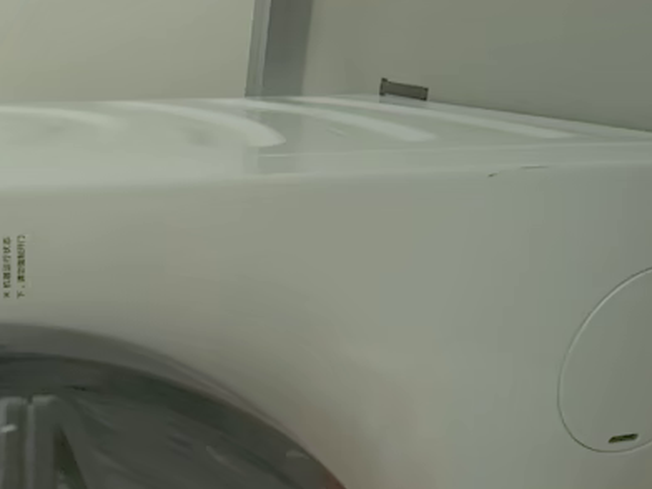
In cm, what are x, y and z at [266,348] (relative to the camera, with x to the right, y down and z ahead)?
(-2.9, 5.2, 43.1)

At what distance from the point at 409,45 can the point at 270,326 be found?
0.574 m

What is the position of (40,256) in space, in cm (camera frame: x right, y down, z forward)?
(-13.0, 0.2, 37.5)

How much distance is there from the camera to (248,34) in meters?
1.072

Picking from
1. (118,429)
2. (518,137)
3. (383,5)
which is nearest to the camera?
(118,429)

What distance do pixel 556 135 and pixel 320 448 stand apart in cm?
27.9

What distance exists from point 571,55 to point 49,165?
0.451m

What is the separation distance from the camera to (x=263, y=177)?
0.419 m

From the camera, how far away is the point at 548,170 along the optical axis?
48.3 centimetres

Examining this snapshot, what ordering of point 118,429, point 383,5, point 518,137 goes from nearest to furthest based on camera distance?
point 118,429
point 518,137
point 383,5

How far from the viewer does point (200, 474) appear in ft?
1.301

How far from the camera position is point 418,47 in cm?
92.5

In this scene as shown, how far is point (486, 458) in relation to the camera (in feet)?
1.635

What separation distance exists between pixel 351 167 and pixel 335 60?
0.666 m

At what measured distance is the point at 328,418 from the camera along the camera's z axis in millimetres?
451

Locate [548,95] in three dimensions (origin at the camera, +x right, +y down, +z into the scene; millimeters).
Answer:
(162, -111, 756)

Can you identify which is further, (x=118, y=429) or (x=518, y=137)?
(x=518, y=137)

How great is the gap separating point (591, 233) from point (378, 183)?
125mm

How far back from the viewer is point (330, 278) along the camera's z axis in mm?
441

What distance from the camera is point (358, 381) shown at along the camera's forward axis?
0.456 m

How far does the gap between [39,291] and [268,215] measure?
0.118 metres

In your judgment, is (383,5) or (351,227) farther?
(383,5)
